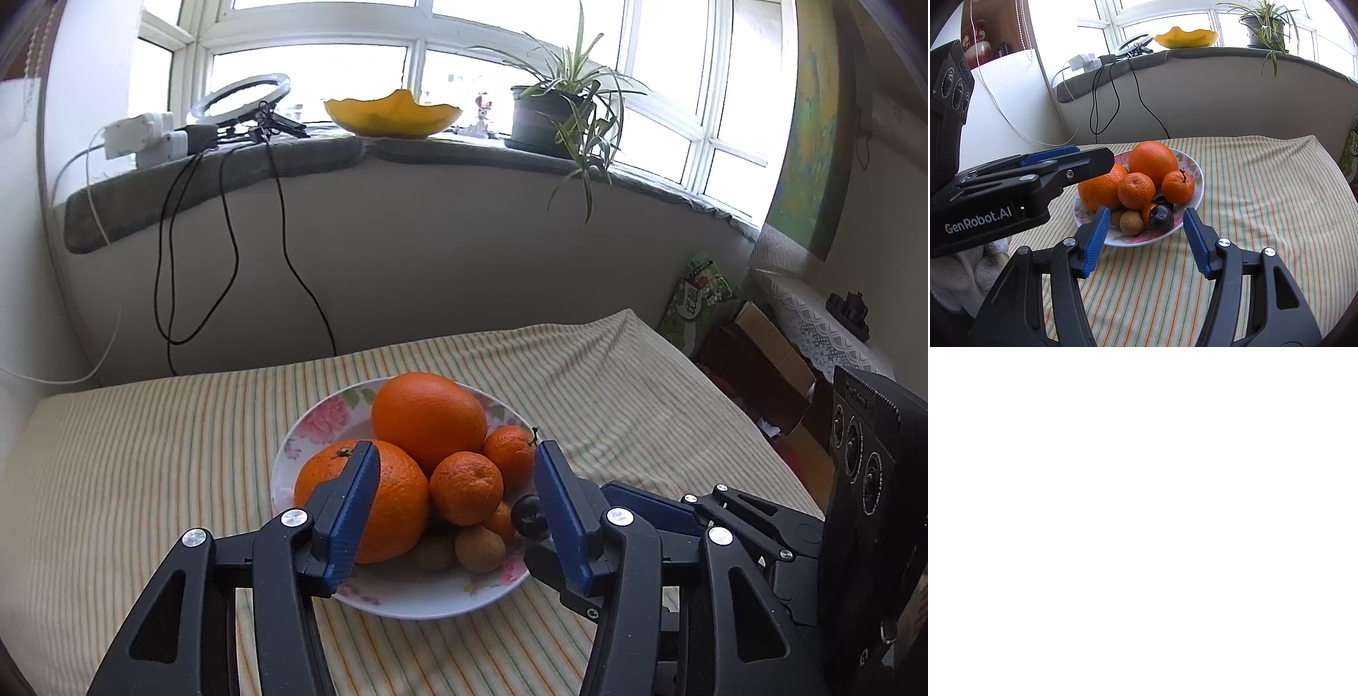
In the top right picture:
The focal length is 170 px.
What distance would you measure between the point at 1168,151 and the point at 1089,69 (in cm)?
47.4

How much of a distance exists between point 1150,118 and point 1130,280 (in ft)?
1.410

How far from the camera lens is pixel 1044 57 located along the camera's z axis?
0.443 meters

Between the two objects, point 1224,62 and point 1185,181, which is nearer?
point 1185,181

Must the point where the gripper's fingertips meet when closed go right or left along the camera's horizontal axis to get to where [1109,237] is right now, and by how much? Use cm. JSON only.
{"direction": "left", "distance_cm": 3.9}

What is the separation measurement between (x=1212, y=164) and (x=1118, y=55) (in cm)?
72.9

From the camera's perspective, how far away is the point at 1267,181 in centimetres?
19.3

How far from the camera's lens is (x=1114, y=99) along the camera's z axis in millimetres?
456

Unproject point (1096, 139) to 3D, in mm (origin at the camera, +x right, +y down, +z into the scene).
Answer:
(-160, -96, 519)

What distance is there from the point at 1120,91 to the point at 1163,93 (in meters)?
0.123

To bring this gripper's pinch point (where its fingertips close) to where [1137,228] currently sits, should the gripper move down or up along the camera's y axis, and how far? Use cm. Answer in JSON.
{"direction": "down", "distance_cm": 2.2}

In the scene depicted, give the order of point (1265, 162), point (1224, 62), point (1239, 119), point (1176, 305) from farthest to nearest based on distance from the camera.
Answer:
point (1239, 119) → point (1224, 62) → point (1265, 162) → point (1176, 305)

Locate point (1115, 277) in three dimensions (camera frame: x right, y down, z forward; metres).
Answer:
(-0.031, 0.115, 0.145)

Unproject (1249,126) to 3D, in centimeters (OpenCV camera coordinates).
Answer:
(30.0, -12.2, 39.7)

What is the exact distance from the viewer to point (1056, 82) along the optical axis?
0.515m

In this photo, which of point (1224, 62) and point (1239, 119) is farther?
point (1239, 119)

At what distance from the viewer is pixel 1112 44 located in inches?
36.52

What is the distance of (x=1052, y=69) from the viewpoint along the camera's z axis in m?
0.493

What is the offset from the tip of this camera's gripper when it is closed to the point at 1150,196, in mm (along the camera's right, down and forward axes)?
(5, -8, 36)

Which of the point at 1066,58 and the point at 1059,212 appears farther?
the point at 1066,58

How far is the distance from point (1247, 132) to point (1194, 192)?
36.0 cm

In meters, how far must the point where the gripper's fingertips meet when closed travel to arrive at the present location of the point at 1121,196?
0.046

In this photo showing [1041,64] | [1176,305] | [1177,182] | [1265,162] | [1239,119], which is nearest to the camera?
[1176,305]

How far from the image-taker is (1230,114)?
1.300 ft

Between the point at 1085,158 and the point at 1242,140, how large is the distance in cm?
29.2

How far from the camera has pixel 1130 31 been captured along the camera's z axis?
0.889 m

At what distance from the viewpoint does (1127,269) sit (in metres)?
0.151
